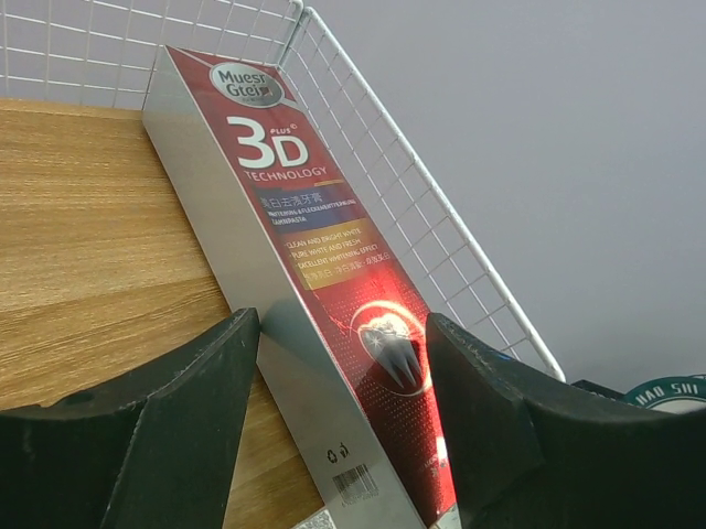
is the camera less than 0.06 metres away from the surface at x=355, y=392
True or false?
false
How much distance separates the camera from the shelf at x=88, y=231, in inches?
6.1 inches
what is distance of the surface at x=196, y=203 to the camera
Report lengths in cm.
17.2 centimetres
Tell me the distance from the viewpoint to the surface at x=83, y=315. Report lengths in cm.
13.8 centimetres
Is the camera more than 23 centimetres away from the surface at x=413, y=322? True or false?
false
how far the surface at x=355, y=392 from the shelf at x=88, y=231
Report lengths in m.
0.112 metres
